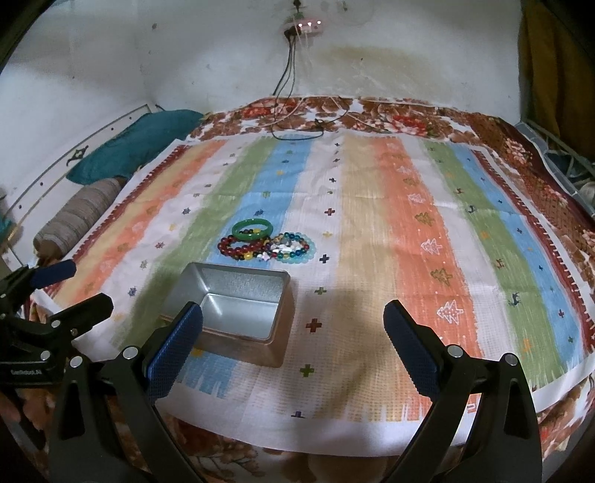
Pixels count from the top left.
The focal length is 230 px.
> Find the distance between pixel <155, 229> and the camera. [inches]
17.8 in.
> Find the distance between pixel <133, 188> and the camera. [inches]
25.3 in.
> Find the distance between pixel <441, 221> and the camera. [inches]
15.1 in.
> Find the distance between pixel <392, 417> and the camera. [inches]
6.6 in.
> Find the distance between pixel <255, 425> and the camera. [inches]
6.9 in.
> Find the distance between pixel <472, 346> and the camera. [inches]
8.2 in.
